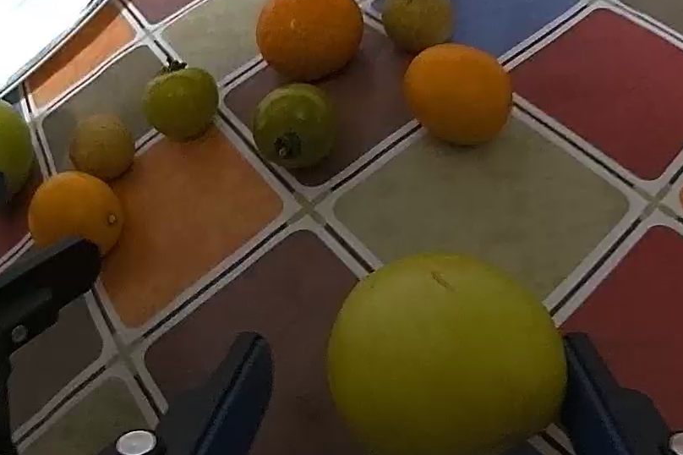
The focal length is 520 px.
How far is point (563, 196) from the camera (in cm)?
15.8
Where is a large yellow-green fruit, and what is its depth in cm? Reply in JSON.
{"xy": [444, 355], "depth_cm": 9.1}
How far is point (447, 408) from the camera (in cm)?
8.9
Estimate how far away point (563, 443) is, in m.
0.118
